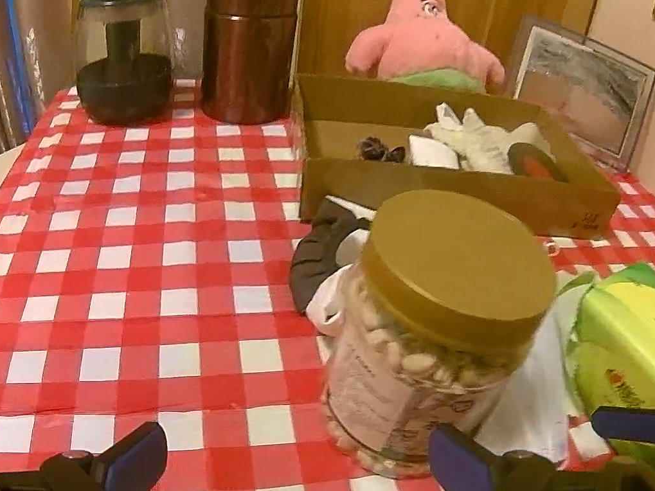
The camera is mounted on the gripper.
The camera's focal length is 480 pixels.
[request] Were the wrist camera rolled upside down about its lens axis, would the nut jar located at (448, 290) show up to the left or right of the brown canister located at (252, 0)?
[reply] left
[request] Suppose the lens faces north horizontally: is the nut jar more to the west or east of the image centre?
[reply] east
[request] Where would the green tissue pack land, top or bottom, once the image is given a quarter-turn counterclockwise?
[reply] top
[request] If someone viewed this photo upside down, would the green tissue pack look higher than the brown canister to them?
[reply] yes
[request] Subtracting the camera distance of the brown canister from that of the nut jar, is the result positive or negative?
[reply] negative
